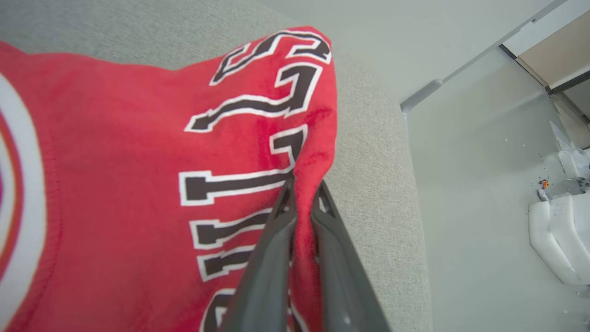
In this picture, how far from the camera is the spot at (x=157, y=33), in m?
Approx. 0.184 metres.

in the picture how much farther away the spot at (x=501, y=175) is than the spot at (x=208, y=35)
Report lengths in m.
Approx. 1.103 metres.

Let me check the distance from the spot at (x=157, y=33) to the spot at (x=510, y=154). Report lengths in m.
Approx. 1.976 metres.

